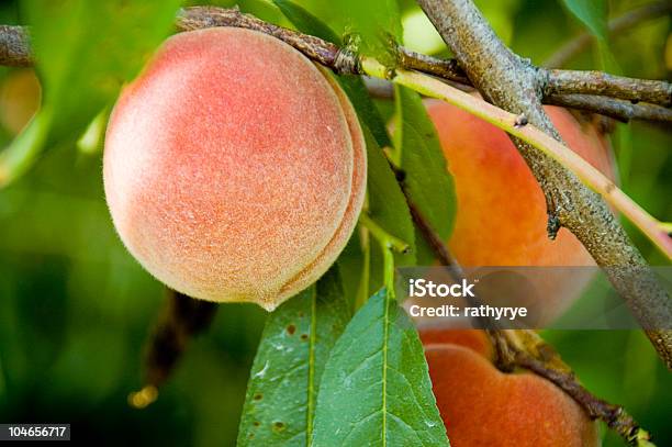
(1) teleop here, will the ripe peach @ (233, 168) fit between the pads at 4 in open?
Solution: Yep
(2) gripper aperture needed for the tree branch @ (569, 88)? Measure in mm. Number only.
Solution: 9
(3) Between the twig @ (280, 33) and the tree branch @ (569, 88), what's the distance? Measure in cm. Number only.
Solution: 7.9
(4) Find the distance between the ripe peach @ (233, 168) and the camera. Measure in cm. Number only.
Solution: 34.0
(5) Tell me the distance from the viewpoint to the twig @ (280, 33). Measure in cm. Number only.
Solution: 37.3
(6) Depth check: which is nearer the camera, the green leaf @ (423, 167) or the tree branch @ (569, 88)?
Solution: tree branch
